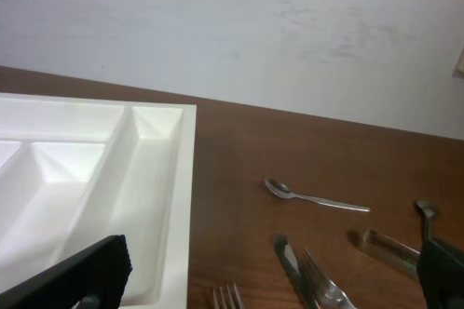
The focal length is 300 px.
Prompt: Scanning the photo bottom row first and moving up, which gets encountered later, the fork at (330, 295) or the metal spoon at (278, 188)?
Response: The metal spoon.

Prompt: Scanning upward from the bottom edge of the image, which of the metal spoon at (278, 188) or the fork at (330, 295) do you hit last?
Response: The metal spoon.

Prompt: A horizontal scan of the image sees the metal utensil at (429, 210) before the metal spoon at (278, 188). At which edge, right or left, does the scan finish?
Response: Left.

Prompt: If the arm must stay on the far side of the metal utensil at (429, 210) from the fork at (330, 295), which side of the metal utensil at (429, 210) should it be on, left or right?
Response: Right.

